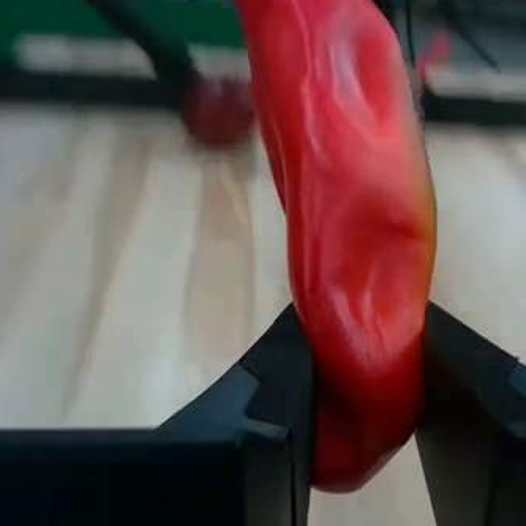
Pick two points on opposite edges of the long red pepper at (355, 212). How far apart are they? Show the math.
Actual size ≈ 2.7 cm
Edges: (287, 224), (434, 200)
Size in pixels = √((434 − 287)² + (224 − 200)²) = 149 px
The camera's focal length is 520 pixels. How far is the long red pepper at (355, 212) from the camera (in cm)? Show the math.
Distance from the camera = focal length × actual size / size in pixels = 520 × 2.7 / 149 = 9.4 cm
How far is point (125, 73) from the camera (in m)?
0.524
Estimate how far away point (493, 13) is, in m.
4.157
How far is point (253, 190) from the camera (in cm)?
40.9
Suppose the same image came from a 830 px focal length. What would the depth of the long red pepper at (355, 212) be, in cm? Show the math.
Distance from the camera = focal length × actual size / size in pixels = 830 × 2.7 / 149 = 15.0 cm
